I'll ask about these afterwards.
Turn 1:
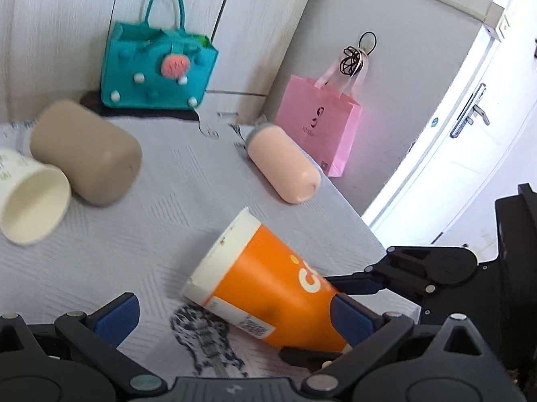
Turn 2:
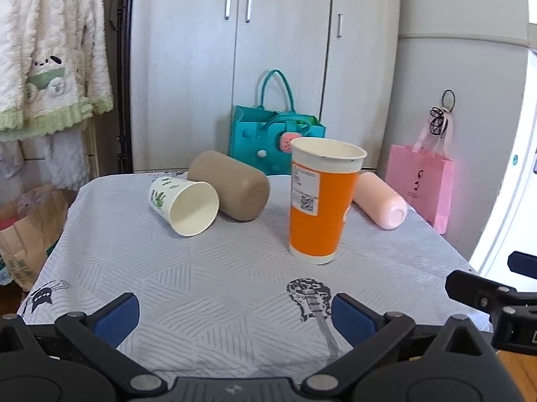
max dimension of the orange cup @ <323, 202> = 0.138 meters
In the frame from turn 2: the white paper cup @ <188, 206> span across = 0.087 meters
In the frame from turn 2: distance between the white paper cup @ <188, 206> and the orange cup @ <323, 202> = 0.160 meters
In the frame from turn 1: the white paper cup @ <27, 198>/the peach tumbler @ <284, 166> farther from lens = the peach tumbler
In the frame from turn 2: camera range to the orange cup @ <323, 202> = 0.290 meters
